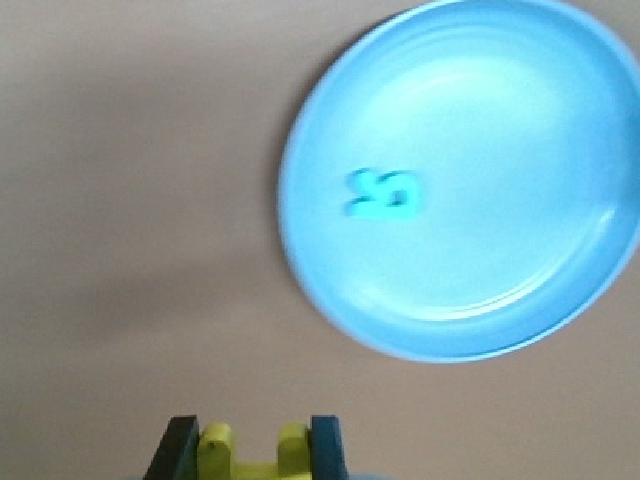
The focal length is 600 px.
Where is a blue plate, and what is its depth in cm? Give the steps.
Pixel: (469, 175)
Opposite edges: (328, 318), (613, 33)
Span in the image = sqrt((613 - 328)^2 + (318 - 33)^2) = 403 px
Real span ≈ 19.9 cm
Depth = focal length * real span / span in the image = 600 * 19.9 / 403 = 29.6 cm
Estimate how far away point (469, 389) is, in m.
0.38
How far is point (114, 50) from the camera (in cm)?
29.0
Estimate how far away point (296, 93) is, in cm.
30.5
